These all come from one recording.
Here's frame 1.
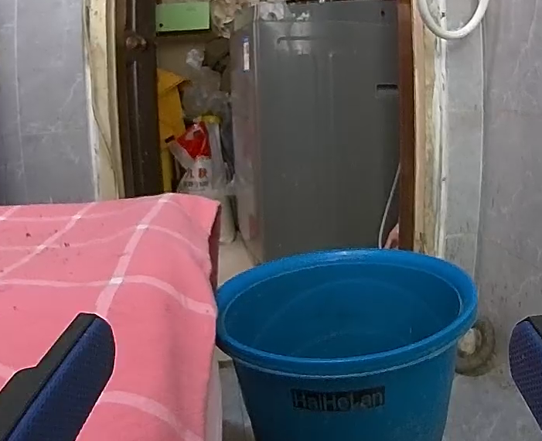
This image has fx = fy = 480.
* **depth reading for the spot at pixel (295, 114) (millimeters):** 1311
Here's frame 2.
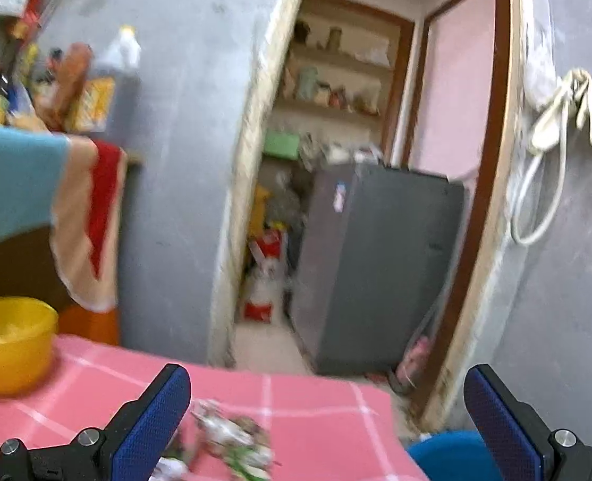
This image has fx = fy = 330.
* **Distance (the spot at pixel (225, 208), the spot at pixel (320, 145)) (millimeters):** 1337
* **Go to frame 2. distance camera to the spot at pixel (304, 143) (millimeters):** 1856
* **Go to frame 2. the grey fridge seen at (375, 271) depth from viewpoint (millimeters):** 1164
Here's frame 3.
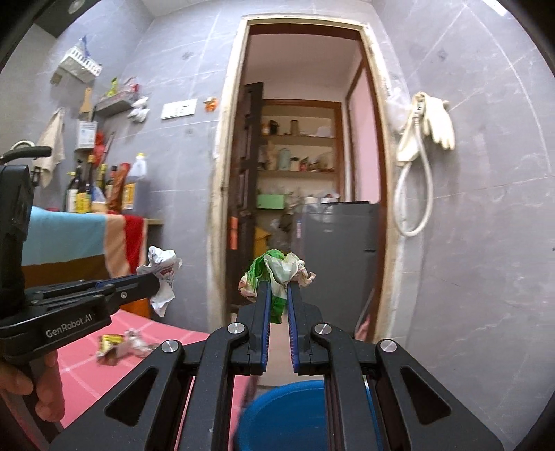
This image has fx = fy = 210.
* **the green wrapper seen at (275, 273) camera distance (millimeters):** 124
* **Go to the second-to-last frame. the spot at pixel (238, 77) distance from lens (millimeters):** 645
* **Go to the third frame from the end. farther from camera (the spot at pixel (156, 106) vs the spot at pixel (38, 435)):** spot at pixel (156, 106)
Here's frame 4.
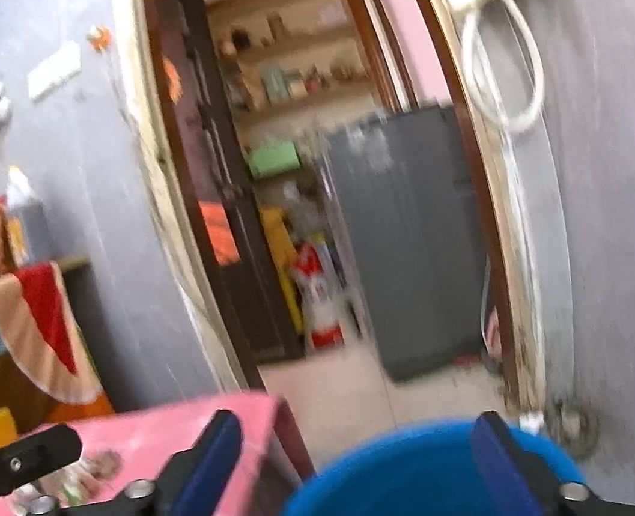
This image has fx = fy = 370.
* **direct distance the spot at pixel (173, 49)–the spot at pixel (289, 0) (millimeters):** 866
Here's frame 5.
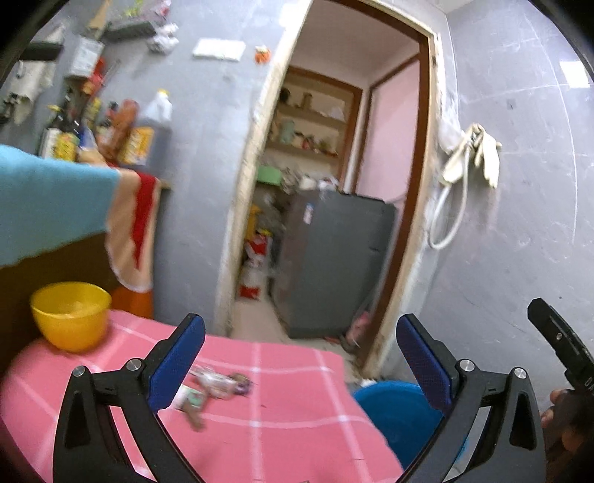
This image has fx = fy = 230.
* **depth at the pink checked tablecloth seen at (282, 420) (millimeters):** 215
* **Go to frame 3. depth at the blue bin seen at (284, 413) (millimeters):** 323
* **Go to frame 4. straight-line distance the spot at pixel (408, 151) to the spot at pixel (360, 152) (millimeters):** 143
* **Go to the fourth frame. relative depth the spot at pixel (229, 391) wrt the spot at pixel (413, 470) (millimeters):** 463
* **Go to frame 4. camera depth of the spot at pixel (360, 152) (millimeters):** 1055
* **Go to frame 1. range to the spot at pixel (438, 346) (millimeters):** 350
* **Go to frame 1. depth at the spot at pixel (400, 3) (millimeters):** 1017
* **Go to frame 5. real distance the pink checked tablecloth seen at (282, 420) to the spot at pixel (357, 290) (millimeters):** 1113
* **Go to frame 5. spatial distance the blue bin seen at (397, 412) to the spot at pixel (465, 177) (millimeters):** 802
